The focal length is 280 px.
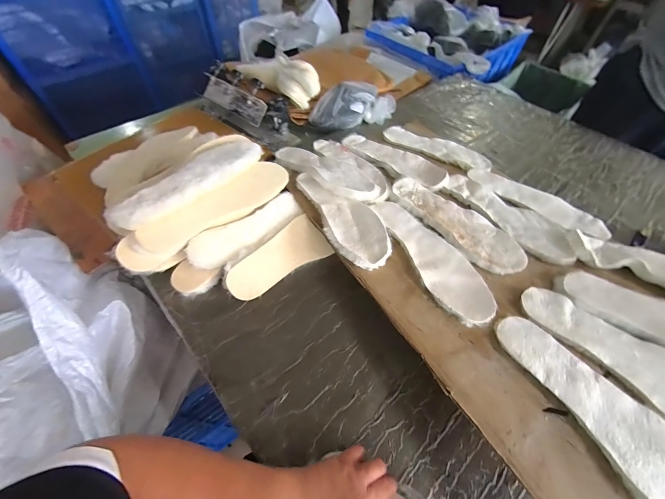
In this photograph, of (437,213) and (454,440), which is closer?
(454,440)

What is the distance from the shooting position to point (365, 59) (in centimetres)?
110.0

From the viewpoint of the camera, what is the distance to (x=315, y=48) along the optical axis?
1184mm

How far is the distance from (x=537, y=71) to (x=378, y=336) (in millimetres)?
1583

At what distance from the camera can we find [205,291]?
49.0 centimetres

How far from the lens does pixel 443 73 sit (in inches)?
41.63

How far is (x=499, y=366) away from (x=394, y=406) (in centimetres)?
15.5

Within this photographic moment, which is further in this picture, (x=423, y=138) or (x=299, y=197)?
(x=423, y=138)

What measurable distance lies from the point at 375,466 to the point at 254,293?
30.2cm

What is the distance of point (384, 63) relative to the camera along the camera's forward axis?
1091 millimetres

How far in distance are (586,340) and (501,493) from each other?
22.8 cm

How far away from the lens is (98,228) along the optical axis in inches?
22.83

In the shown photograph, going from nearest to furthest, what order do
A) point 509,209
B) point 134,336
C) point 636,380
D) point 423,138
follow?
1. point 636,380
2. point 134,336
3. point 509,209
4. point 423,138

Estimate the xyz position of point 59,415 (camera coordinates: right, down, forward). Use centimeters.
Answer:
(-45.8, 27.7, 47.0)

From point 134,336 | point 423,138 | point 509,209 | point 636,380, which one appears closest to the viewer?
point 636,380

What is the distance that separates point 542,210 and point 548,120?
0.50 metres

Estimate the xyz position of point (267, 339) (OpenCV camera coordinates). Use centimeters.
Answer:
(-10.7, 14.7, 45.8)

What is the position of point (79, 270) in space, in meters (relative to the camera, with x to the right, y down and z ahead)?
(-0.483, 0.039, 0.534)

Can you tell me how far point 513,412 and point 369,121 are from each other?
0.74 metres

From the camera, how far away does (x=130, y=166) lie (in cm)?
63.9

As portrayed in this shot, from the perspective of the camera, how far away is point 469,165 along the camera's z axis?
0.67 meters

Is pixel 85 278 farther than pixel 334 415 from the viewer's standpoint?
Yes

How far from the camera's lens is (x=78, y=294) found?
0.52 m
